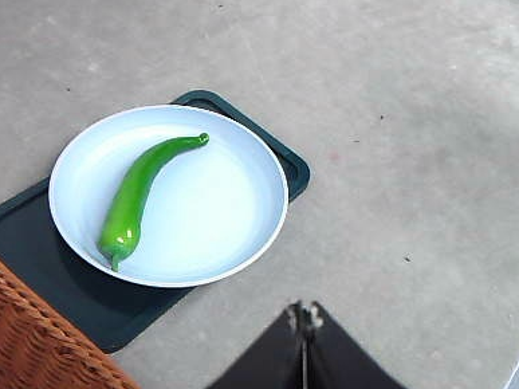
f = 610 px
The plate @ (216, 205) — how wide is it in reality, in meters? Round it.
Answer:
0.20 m
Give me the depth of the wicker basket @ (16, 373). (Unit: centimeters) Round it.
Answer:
42 cm
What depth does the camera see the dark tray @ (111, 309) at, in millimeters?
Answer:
479 mm
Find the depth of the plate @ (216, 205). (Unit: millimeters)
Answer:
559 mm
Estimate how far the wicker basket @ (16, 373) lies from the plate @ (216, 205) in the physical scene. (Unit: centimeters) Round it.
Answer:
21 cm
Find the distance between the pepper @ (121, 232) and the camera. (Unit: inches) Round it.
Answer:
20 in
